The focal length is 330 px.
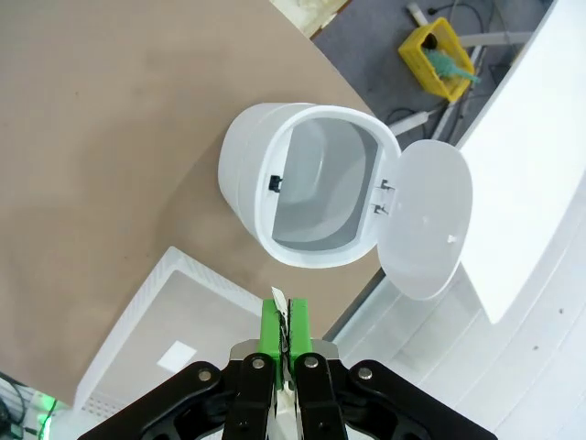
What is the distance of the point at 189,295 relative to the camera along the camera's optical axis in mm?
386

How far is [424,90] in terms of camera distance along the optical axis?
4.882 ft

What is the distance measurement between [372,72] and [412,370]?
1.34m

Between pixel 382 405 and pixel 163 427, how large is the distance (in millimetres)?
62

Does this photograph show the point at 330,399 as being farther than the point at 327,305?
No

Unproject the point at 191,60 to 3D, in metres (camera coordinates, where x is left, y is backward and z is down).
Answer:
(0.104, -0.297, -0.170)

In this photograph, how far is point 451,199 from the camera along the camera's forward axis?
19.7 cm

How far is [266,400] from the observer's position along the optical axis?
8.3 centimetres

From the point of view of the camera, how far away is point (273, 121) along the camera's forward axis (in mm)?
239

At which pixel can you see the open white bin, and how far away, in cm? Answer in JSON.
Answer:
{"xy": [302, 183], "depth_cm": 39.3}

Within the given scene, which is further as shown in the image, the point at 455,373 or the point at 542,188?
the point at 455,373

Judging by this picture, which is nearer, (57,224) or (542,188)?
(57,224)

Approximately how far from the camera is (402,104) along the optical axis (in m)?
1.47

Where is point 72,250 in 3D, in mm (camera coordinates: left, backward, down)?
(244, -310, 24)

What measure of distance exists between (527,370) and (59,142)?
1.47m

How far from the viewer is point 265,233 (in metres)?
0.25

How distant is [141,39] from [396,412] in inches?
13.86

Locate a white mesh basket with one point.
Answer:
(173, 338)

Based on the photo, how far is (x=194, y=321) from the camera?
1.314 ft
